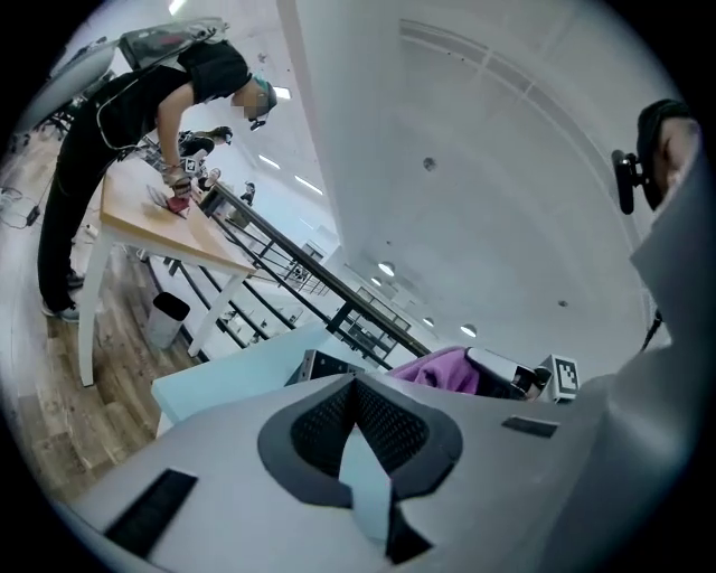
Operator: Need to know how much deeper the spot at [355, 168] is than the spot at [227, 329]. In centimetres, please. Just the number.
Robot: 143.4
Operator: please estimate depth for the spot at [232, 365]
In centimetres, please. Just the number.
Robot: 24.1
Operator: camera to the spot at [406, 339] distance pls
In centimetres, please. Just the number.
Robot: 98.2
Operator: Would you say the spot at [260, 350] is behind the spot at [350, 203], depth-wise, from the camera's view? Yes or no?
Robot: no
